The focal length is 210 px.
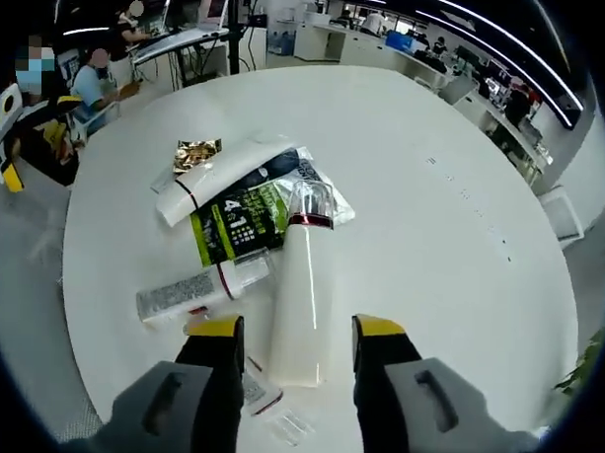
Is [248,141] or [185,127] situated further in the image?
[185,127]

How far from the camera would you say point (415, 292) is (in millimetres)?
180

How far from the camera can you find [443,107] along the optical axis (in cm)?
53.9

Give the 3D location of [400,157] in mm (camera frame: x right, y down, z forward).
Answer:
(155, -109, 292)

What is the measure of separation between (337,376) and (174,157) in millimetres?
318

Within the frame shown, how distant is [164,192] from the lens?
17.4 cm

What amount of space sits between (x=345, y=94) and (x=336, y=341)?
478 millimetres

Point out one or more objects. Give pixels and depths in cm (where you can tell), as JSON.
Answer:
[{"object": "green-and-black sachet", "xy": [238, 225], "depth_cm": 19.4}, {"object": "black band", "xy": [189, 193]}, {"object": "clear cap", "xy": [311, 198]}, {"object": "gold sachet", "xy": [195, 153], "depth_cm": 23.1}, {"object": "small printed tube", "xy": [189, 294], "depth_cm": 13.0}, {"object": "desk", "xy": [184, 37]}]

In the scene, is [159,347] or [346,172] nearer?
[159,347]

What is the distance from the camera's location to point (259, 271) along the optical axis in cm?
15.4

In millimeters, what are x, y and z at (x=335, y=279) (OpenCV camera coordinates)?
(29, 47, 180)

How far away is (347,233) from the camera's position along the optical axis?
0.678ft

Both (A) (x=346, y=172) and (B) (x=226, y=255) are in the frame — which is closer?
(B) (x=226, y=255)

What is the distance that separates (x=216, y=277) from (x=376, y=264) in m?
0.145

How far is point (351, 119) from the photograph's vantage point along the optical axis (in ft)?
1.095

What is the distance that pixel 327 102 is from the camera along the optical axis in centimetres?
36.2

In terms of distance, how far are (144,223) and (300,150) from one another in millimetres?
214

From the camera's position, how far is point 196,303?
13.0 cm
